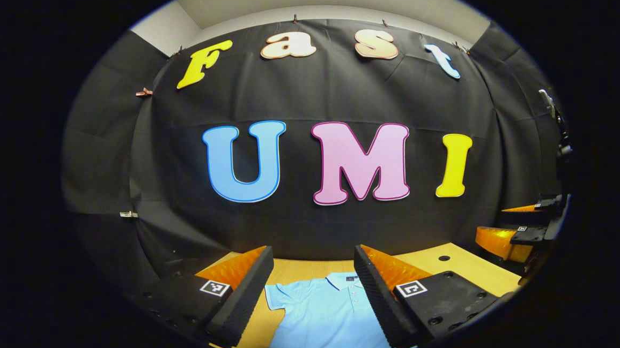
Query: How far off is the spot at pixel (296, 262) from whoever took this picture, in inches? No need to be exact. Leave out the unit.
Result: 27
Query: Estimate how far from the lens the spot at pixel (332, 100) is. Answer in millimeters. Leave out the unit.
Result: 565
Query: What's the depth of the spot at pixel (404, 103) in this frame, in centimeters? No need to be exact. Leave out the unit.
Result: 54
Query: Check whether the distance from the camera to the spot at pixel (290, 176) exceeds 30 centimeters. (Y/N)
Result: Y
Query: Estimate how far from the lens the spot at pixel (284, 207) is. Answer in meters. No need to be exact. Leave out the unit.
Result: 0.60
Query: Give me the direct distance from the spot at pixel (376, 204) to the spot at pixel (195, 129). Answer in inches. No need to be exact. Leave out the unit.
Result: 31
